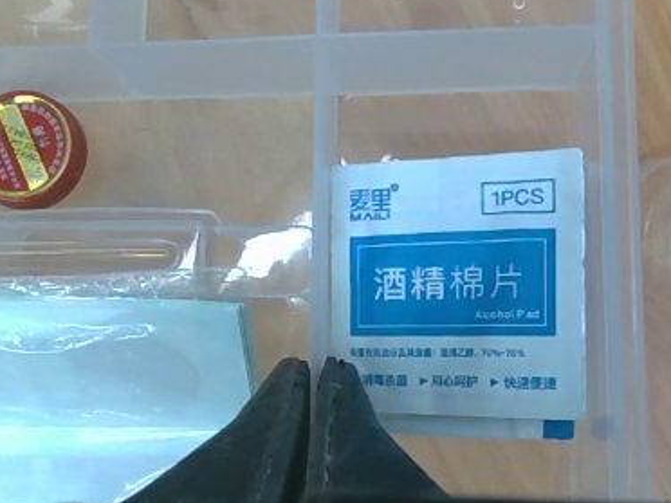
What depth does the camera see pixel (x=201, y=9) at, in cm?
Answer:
22.8 cm.
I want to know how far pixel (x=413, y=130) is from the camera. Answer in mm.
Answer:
240 mm.
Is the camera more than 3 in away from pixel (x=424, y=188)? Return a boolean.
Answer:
True
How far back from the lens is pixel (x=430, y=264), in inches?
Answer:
5.6 in.
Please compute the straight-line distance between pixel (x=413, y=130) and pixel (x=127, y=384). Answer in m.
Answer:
0.123 m.
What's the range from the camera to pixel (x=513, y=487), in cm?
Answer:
25.7 cm.
